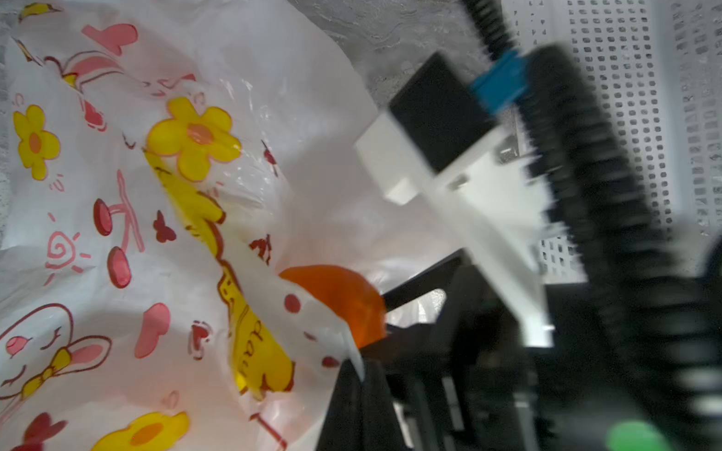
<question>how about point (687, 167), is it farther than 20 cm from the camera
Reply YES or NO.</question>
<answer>YES.</answer>
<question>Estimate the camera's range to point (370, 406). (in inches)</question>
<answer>3.0 in.</answer>
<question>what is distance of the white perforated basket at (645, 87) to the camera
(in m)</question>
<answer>0.323 m.</answer>
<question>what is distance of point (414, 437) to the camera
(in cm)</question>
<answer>10.7 cm.</answer>
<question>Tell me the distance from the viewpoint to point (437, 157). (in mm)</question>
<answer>100 mm.</answer>
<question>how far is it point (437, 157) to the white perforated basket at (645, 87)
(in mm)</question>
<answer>380 mm.</answer>
